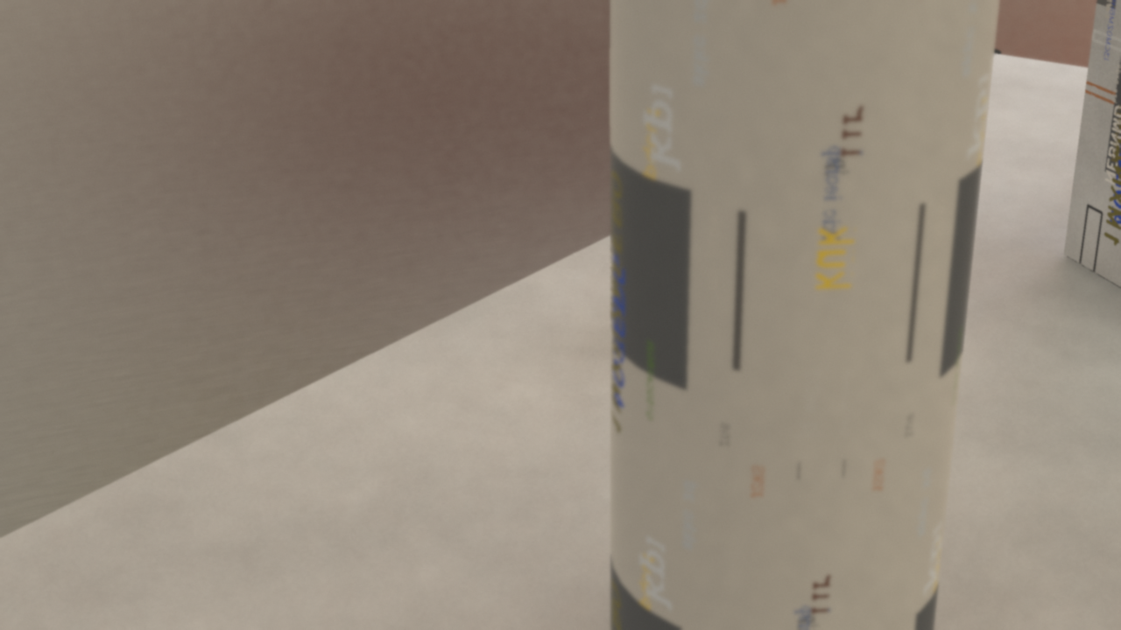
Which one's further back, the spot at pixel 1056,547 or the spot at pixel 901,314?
spot at pixel 1056,547

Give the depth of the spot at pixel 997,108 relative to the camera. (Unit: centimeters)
58.2

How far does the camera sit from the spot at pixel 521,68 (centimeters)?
267.7

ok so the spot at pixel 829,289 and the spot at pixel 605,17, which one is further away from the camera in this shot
spot at pixel 605,17

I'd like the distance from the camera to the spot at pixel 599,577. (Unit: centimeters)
29.8

